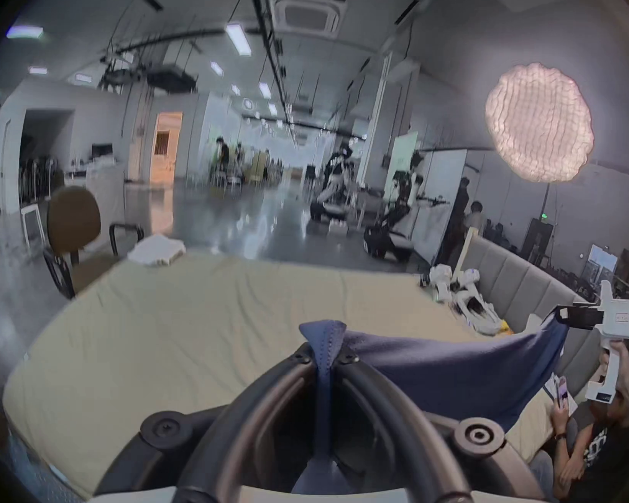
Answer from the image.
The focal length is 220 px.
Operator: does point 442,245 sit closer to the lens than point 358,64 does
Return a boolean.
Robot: True
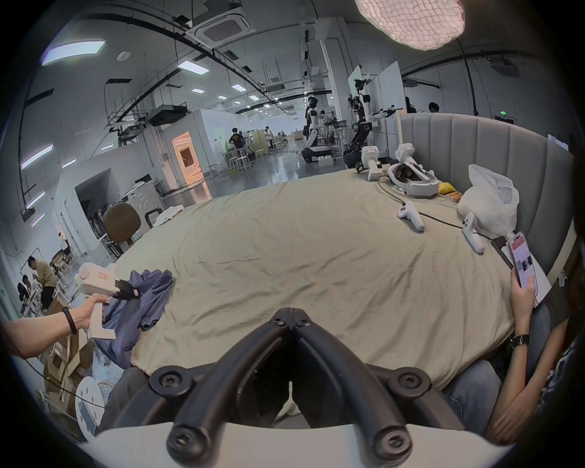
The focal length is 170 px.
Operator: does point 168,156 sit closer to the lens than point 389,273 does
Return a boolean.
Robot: False
